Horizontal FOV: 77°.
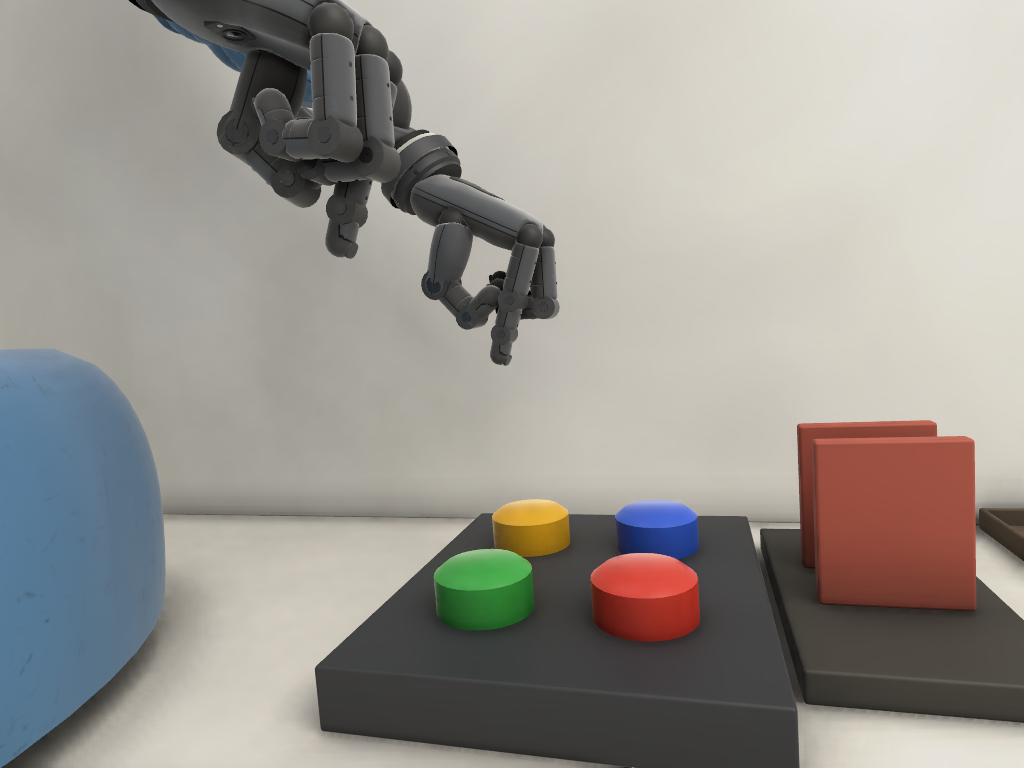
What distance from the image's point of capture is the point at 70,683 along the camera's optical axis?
0.31m

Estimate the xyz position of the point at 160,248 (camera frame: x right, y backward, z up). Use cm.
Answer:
(-40.0, -73.8, 15.4)

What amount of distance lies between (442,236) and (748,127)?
0.971 feet

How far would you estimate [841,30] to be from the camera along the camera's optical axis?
1.750ft

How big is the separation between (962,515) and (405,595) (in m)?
0.32

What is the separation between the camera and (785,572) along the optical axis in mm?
431

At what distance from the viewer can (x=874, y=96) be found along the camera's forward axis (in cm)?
53.2

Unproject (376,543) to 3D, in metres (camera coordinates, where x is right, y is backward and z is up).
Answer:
(-0.128, -0.610, -0.150)

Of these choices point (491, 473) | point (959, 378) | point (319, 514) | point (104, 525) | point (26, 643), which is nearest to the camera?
point (26, 643)

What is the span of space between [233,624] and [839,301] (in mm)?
541

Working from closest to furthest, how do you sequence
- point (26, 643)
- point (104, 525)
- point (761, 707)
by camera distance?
point (761, 707)
point (26, 643)
point (104, 525)

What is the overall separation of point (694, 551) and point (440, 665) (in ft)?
0.66

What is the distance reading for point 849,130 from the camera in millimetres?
539

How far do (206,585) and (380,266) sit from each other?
337 millimetres

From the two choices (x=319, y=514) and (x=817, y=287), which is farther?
(x=319, y=514)

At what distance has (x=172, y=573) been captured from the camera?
0.57 metres

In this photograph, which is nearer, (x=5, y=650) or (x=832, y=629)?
(x=5, y=650)

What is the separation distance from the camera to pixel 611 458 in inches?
24.47

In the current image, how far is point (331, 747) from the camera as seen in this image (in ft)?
1.01

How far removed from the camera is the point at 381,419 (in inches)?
26.92

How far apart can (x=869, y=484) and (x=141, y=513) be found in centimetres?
43.0

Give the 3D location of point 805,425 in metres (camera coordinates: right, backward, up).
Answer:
(0.193, -0.426, -0.027)

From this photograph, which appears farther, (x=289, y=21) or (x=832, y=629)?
(x=832, y=629)
